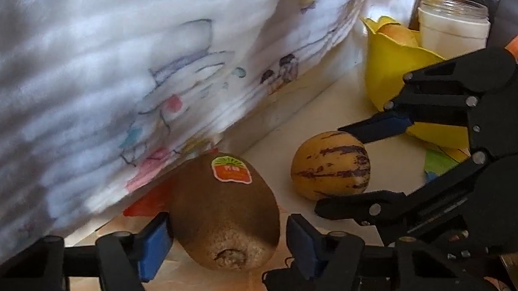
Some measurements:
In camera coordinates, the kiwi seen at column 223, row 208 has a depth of 13.1 centimetres.
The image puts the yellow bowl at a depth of 27.7 centimetres.
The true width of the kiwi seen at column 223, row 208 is 4.9 centimetres.
